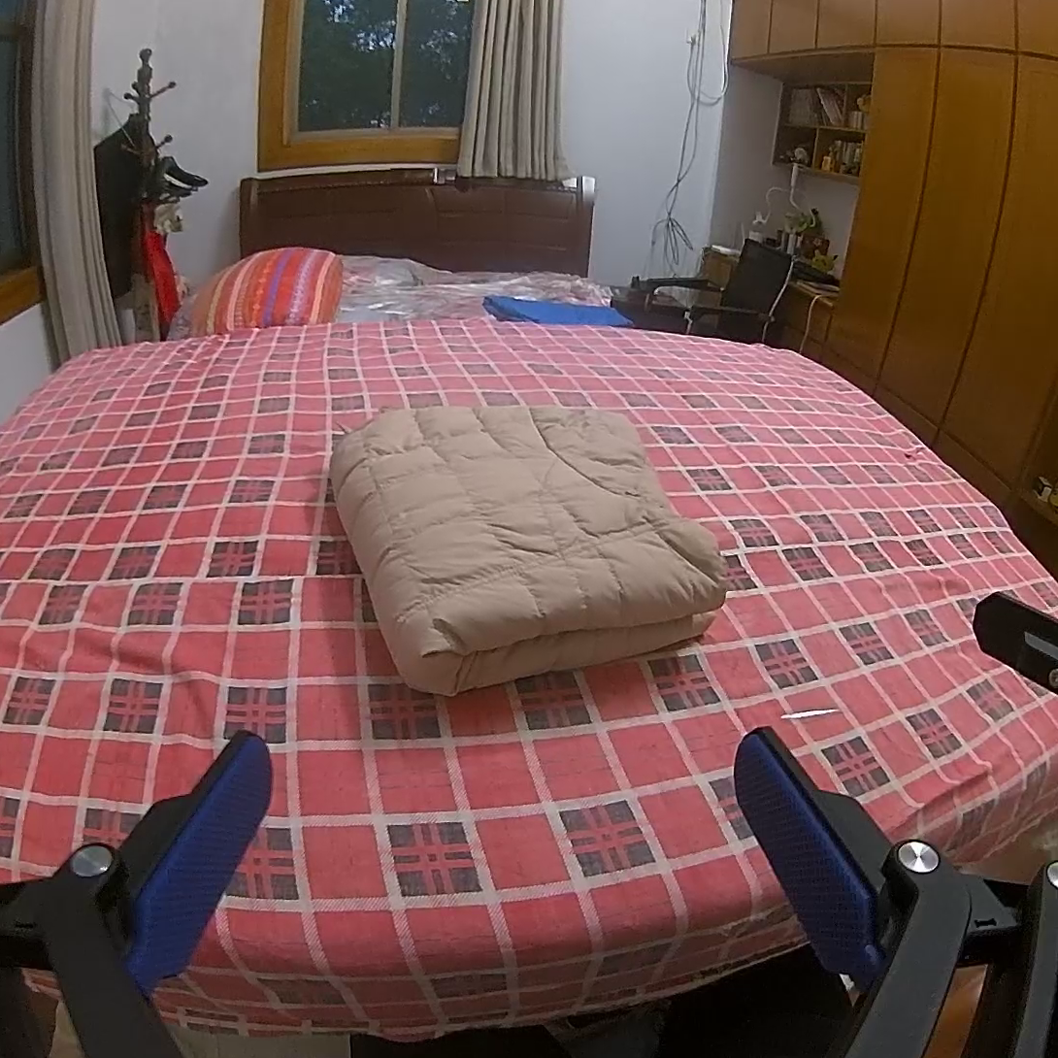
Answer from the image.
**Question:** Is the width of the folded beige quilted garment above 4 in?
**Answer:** yep

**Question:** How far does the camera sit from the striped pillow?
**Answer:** 49.6 in

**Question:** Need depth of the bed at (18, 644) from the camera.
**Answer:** 9.5 in

